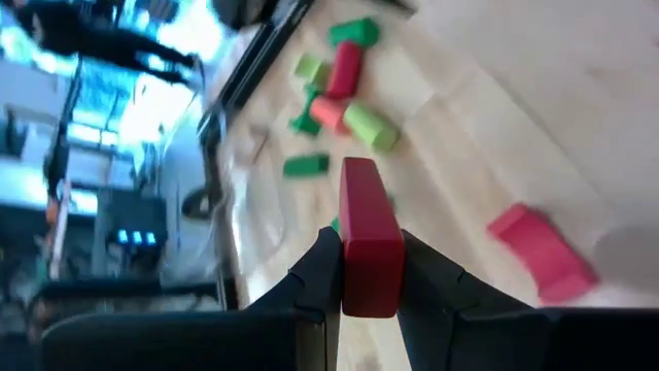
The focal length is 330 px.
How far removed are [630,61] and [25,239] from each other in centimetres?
404.9

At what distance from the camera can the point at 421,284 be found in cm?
7.3

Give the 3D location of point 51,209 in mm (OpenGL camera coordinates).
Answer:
(-2664, -196, -3131)

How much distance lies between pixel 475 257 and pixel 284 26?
447 millimetres

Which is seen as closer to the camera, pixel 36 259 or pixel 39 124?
pixel 36 259

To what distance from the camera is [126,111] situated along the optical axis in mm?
3671

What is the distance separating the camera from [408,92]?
1.109 feet

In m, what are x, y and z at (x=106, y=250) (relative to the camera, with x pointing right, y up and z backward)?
(-2.157, -0.590, -3.153)

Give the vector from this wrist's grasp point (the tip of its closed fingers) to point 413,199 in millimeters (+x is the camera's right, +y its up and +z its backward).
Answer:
(65, 9, -201)

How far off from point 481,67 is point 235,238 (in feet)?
1.420

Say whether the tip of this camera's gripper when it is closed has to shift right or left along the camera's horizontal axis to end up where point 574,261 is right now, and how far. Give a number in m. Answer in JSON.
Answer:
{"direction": "right", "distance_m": 0.137}

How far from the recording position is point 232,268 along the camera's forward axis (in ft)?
1.767

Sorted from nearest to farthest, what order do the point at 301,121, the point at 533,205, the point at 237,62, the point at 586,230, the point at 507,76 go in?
the point at 586,230
the point at 533,205
the point at 507,76
the point at 301,121
the point at 237,62

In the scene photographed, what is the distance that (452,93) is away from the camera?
0.986ft

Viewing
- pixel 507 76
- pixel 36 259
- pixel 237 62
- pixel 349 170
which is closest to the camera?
pixel 349 170

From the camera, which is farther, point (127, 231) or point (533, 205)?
point (127, 231)

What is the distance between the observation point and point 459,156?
28.4 centimetres

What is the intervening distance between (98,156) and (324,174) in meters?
4.039

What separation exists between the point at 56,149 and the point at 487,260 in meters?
4.267

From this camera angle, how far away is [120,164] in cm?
364.4

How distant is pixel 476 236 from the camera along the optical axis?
26.1 cm

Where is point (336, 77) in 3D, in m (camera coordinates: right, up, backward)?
(0.004, 0.129, -0.386)

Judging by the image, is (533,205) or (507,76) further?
(507,76)

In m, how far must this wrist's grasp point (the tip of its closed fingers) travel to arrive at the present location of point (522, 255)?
0.165

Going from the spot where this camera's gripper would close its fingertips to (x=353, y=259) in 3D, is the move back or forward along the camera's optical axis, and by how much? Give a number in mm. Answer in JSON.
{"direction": "back", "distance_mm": 24}

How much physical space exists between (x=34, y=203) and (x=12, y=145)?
59.9 centimetres

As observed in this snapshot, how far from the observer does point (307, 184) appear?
1.426 ft
